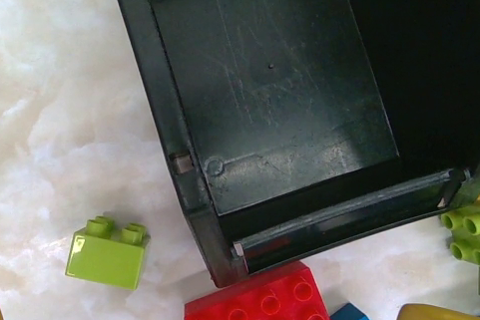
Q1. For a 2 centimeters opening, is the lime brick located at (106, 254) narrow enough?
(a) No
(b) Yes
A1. a

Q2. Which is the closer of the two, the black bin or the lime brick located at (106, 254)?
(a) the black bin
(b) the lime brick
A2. b

